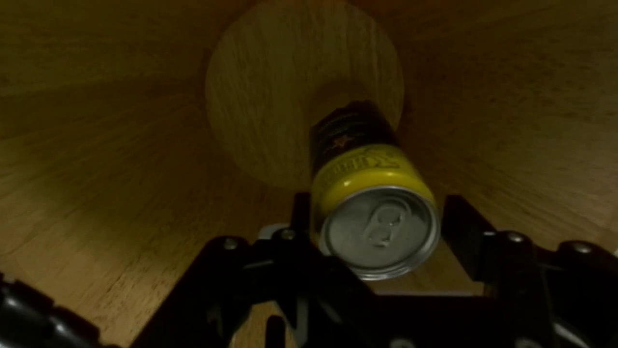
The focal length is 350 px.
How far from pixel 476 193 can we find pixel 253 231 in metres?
0.163

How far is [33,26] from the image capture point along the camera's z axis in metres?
0.140

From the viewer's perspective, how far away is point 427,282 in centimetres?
24.0

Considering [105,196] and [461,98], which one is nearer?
[105,196]

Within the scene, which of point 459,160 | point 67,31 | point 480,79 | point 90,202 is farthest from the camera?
point 459,160

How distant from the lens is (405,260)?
169 millimetres

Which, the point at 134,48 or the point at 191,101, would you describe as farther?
the point at 191,101

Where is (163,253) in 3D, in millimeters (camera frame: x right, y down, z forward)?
(-94, 49, 227)

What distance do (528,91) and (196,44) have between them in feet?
0.668

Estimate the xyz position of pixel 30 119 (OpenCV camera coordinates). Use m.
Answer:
(-0.124, -0.025, 0.156)

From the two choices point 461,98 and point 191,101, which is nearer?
point 461,98

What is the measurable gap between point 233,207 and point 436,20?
19.3cm

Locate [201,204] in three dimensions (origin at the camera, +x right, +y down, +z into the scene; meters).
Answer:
(-0.081, 0.021, 0.260)

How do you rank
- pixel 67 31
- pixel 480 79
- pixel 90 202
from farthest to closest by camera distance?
pixel 480 79 > pixel 90 202 > pixel 67 31

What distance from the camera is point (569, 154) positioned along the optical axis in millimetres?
181

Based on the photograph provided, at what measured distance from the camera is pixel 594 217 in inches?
6.96

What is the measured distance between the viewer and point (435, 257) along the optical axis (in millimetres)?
243

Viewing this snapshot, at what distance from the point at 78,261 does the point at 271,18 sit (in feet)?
0.625

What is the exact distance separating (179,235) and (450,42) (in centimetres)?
21.4

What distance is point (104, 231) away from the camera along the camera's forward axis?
19.8cm

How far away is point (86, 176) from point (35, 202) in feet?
0.091

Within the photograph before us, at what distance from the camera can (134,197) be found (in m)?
0.217

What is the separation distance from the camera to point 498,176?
0.219m
